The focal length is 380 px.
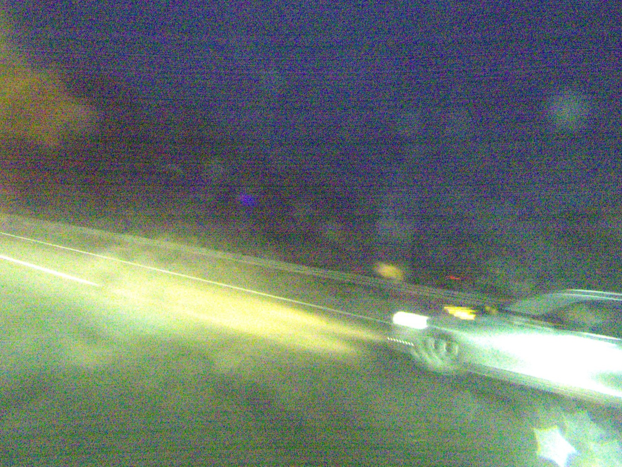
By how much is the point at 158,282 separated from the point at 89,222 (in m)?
25.8

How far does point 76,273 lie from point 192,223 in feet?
64.0

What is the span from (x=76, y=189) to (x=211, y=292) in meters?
45.2

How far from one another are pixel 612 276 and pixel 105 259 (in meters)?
48.2

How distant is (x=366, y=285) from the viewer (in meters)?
13.5

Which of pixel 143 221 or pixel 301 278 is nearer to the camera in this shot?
pixel 301 278

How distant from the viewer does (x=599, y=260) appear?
40011mm

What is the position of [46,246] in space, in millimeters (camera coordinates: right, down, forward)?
(-12156, 559, 17304)

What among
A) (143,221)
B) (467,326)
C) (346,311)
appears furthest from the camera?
(143,221)

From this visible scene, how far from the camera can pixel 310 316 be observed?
893 centimetres

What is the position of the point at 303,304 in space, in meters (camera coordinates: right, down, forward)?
(-0.21, 1.85, 10.30)

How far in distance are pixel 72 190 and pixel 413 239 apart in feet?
150

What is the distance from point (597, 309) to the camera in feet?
14.7

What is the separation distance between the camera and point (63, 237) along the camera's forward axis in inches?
912

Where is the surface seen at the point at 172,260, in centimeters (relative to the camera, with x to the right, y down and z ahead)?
(-667, 126, 1829)

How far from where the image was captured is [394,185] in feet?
47.9

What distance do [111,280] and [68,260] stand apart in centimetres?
439

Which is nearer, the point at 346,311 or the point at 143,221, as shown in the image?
the point at 346,311

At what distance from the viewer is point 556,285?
56.6ft

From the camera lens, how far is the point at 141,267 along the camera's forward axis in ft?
45.0

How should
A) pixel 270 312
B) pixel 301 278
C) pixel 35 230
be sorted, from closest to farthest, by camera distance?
pixel 270 312 → pixel 301 278 → pixel 35 230

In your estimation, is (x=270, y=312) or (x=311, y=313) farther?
(x=311, y=313)

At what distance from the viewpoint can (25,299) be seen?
6.44 metres
